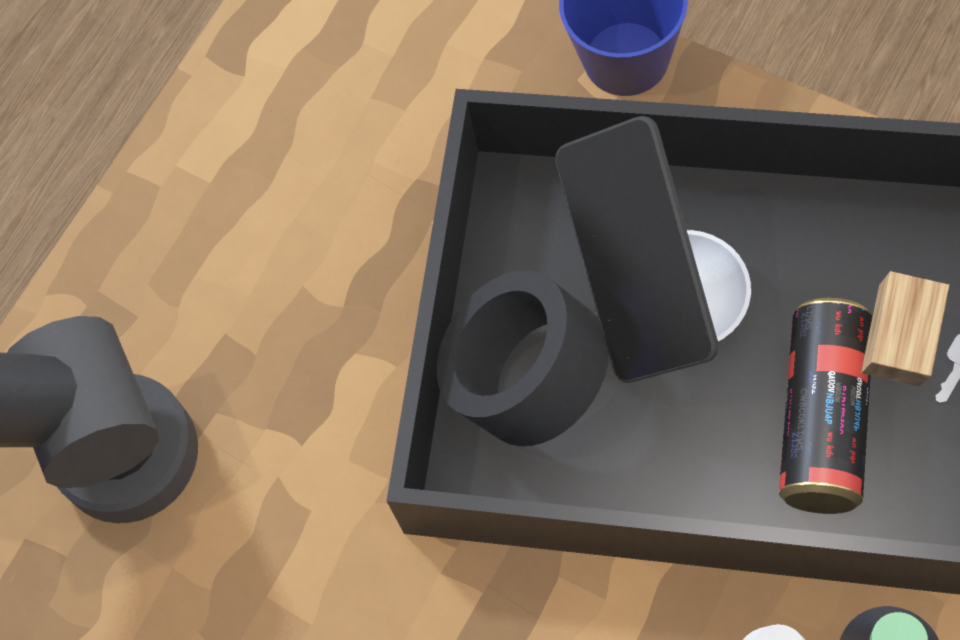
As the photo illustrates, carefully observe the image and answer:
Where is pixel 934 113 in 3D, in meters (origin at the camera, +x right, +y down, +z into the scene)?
(0.591, -0.269, 2.251)

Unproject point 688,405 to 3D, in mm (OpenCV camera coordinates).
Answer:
(141, 58, 1170)

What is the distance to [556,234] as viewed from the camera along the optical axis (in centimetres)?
123.0

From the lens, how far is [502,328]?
46.21 inches

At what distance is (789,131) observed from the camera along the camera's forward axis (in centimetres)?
117.3

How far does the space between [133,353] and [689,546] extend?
422 mm

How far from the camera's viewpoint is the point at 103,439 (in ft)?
3.507

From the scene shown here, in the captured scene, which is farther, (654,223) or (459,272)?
(459,272)

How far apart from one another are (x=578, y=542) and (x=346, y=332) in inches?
9.15

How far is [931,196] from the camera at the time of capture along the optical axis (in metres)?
1.211

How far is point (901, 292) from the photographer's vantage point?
42.93 inches

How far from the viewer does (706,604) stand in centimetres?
111.8

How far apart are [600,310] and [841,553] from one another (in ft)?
0.714

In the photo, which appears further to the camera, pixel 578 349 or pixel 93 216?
pixel 93 216

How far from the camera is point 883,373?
110.4cm

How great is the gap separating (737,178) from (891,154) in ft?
0.362

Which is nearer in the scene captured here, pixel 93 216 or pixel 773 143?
pixel 773 143
